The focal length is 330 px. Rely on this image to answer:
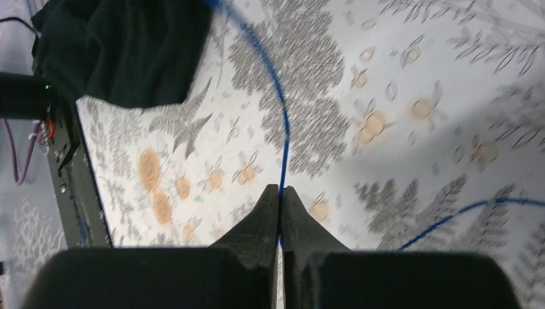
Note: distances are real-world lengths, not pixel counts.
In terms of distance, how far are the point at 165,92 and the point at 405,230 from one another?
210mm

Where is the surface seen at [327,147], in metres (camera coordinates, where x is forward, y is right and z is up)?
(0.187, 0.032, 0.004)

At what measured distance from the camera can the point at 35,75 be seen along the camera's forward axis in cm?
48.3

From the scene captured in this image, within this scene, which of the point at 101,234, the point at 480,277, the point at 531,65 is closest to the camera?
the point at 480,277

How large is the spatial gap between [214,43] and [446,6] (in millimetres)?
163

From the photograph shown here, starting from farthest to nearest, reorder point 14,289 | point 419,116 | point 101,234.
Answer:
point 14,289 → point 101,234 → point 419,116

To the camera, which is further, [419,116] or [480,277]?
[419,116]

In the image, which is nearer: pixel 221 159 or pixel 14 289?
pixel 221 159

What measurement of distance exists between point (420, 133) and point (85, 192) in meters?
0.410

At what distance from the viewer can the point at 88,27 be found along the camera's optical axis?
27.1 cm

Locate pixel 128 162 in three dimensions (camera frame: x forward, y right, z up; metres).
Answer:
(0.340, -0.149, -0.008)

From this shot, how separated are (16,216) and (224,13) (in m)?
0.644

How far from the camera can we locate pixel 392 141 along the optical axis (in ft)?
0.532

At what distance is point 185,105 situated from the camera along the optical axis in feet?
0.901

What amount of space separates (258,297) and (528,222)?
13.0cm

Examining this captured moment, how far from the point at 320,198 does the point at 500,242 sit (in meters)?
0.090

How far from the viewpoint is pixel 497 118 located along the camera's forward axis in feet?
0.436

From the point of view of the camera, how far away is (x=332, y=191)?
18.5 cm

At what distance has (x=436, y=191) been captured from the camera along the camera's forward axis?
149mm

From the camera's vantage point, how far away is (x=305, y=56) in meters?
0.195

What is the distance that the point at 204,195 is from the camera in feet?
0.855

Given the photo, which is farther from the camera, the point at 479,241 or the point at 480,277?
the point at 479,241

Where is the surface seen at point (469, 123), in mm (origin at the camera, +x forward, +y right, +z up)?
(139, 87, 14)
